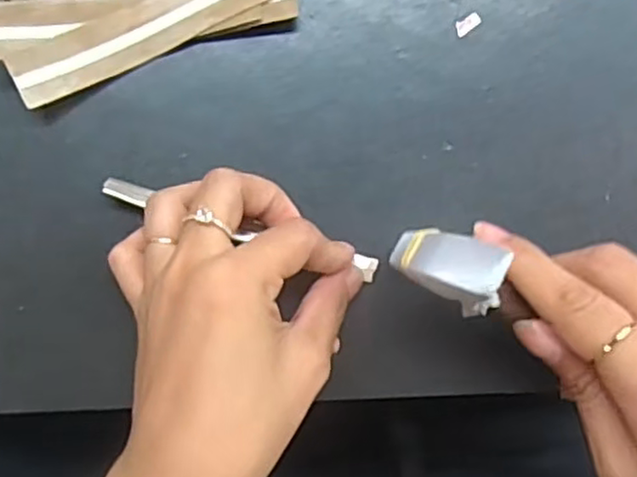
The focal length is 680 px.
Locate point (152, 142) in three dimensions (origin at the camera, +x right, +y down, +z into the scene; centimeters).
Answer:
(-7.4, -4.3, 30.1)

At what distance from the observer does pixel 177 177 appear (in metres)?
0.302

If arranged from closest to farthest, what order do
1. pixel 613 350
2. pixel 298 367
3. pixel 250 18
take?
1. pixel 613 350
2. pixel 298 367
3. pixel 250 18

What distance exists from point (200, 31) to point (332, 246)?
0.111 m

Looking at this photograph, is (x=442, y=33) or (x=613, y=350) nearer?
(x=613, y=350)

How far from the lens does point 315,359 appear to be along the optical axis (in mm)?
253

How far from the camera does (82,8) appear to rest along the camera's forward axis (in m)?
0.290

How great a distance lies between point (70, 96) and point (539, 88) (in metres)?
0.206

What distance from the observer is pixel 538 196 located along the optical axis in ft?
1.008

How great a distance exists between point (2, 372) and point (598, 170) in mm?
278

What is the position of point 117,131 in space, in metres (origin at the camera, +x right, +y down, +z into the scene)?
(-0.090, -0.048, 0.300)

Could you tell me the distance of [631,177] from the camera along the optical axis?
0.308 metres

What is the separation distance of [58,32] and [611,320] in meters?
0.240

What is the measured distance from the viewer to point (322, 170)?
0.303m

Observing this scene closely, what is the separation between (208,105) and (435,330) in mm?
142

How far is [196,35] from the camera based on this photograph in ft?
0.968

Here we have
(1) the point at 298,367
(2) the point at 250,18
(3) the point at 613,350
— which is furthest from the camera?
(2) the point at 250,18

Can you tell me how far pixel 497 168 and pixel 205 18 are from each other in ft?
0.471

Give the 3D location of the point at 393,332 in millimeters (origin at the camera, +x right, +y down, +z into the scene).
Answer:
(33, 42, 312)

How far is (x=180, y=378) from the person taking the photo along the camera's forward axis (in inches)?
9.21

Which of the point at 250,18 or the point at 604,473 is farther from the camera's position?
the point at 250,18

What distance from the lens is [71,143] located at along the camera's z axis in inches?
11.81
